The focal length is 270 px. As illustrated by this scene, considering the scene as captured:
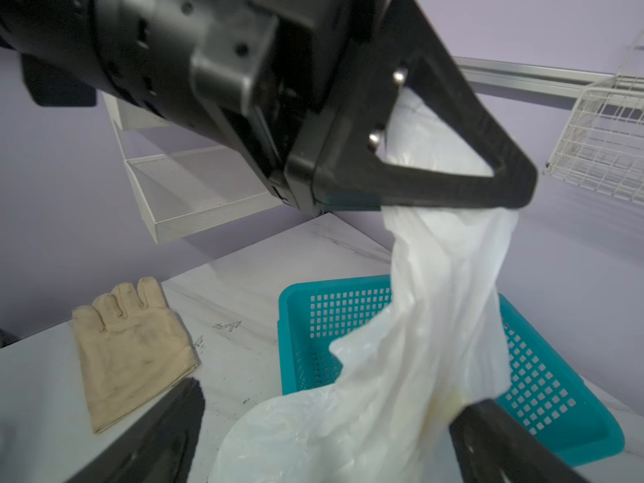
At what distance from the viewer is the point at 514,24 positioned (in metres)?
0.393

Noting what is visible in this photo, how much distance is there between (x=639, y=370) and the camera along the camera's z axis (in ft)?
1.372

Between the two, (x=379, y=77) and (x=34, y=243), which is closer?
(x=379, y=77)

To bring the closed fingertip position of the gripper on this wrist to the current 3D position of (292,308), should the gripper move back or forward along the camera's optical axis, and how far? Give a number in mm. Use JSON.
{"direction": "forward", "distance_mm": 310}

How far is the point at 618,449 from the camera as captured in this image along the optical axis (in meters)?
0.281

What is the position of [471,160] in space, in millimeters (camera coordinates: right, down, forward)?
(55, -28, 99)

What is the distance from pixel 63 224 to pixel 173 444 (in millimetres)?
533

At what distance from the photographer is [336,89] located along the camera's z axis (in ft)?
0.273

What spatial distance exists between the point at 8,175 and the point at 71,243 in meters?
0.126

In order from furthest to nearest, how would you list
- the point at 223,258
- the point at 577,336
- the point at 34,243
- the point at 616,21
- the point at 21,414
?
the point at 223,258
the point at 577,336
the point at 34,243
the point at 21,414
the point at 616,21

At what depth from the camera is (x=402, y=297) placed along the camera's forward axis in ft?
0.286

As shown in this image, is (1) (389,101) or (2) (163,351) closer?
(1) (389,101)

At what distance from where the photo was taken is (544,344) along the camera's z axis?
0.371 meters

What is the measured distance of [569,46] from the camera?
35.8cm

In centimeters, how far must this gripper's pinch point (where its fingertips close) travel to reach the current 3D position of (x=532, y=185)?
10.4

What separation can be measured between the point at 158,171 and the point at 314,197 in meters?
0.486

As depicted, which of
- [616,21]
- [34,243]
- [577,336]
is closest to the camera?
[616,21]

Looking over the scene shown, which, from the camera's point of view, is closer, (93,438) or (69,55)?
(69,55)

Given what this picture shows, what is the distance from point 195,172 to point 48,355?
0.351 m

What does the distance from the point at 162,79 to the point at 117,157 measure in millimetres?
464

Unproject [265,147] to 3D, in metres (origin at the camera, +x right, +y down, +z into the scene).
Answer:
(-0.018, -0.028, 0.085)

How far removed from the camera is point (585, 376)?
18.62 inches

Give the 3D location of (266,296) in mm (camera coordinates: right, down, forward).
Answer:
(-112, 101, 545)

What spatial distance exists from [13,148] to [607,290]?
879 millimetres

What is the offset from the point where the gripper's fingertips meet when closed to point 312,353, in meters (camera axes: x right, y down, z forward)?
(-0.013, 0.125, 0.355)

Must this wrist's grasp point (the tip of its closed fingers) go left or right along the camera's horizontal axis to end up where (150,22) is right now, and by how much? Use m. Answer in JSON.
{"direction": "left", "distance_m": 0.050}

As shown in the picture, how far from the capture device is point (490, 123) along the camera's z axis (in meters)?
0.096
